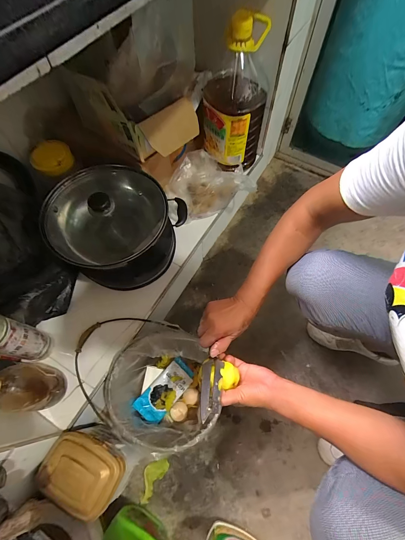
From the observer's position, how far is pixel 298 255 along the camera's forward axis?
1.380 ft

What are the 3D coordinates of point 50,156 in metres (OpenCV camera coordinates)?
(-0.364, -0.267, 0.631)

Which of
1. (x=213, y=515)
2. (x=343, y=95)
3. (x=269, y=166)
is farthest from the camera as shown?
(x=269, y=166)

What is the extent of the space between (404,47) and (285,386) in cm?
83.1

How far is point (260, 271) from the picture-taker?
435mm

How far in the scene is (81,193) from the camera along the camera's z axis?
57.8cm

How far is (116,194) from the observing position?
624mm

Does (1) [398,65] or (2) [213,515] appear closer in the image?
(2) [213,515]

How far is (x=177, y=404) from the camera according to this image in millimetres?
588

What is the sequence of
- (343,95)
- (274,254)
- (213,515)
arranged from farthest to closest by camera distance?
(343,95)
(213,515)
(274,254)

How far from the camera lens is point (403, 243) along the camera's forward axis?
2.659 ft

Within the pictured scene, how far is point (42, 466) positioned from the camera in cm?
43.2

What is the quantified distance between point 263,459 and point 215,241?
63.1 centimetres

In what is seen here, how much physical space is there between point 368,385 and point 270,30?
86.1 centimetres

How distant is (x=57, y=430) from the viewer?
49.8cm

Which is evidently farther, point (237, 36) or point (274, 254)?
point (237, 36)

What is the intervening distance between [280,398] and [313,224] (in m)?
0.282

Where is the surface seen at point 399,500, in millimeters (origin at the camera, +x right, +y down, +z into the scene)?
(229, 269, 254)

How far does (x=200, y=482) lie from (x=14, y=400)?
0.443 metres

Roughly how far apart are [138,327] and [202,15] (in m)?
0.651

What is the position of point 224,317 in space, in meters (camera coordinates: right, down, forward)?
(0.040, 0.087, 0.428)

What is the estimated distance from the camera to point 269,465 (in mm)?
550

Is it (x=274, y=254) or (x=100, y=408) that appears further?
(x=100, y=408)
